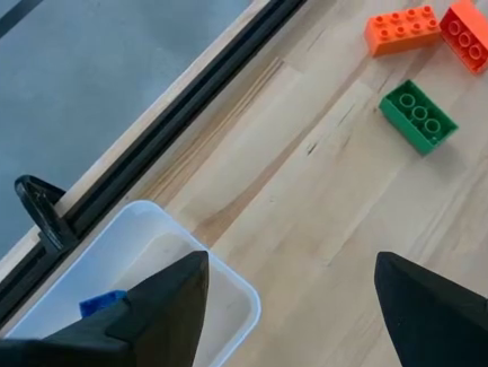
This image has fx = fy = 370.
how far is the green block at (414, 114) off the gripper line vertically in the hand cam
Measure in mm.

The green block at (414, 114) is 21 mm up.

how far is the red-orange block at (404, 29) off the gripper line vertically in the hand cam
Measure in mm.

The red-orange block at (404, 29) is 96 mm up.

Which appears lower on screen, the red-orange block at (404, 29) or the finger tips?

In the frame, the finger tips appear lower than the red-orange block at (404, 29).

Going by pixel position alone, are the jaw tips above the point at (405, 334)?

Yes.

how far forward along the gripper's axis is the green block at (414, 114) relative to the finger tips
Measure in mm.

Approximately 242 mm.

